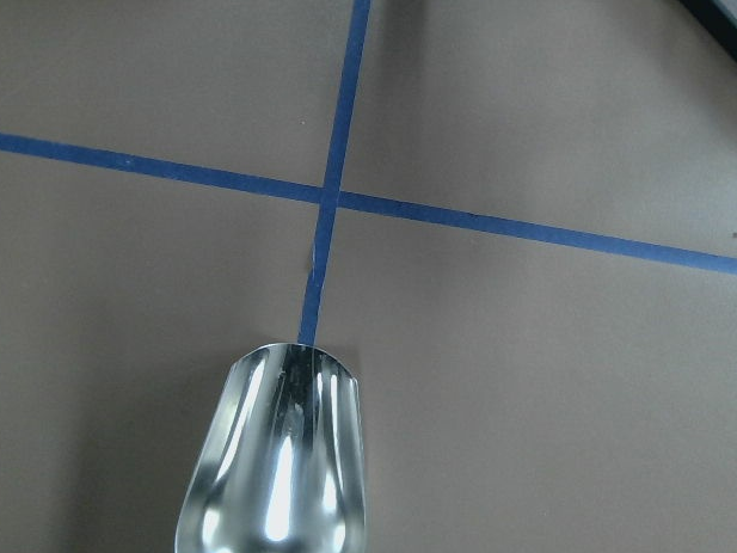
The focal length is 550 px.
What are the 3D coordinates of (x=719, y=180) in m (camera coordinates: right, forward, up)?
(0.225, 0.353, 0.061)

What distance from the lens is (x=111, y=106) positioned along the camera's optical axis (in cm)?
31.9

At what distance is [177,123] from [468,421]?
247 millimetres

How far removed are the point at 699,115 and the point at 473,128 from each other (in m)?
0.148

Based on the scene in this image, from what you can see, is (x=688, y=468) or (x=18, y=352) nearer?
(x=18, y=352)

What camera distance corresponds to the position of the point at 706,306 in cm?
35.0

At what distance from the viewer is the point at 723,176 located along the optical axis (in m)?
0.354

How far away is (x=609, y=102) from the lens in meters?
0.348

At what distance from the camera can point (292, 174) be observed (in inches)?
12.91

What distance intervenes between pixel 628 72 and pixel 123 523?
40.9 cm

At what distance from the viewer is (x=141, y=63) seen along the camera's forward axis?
0.322 meters

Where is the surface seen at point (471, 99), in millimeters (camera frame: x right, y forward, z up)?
(63, 340, 109)

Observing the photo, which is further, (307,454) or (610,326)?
(610,326)

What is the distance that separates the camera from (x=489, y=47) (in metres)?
0.341

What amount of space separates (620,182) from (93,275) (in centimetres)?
32.3

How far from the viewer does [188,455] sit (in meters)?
0.319

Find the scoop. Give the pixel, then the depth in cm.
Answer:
(282, 469), 30.3 cm
